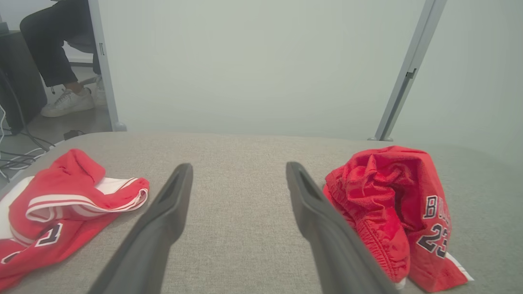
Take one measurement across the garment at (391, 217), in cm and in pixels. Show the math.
Physical span ≈ 15.4 cm
Endpoints: (370, 150), (411, 279)
Span in the image = √((411 - 370)² + (279 - 150)²) = 135 px
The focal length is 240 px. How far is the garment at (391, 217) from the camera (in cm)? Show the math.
Distance = focal length · physical span / span in the image = 240 · 15.4 / 135 = 27.4 cm
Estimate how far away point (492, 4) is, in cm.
68.6
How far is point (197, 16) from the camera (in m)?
0.685
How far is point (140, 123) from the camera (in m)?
0.853
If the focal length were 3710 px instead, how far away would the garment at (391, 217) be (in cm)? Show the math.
Distance = focal length · physical span / span in the image = 3710 · 15.4 / 135 = 423.2 cm
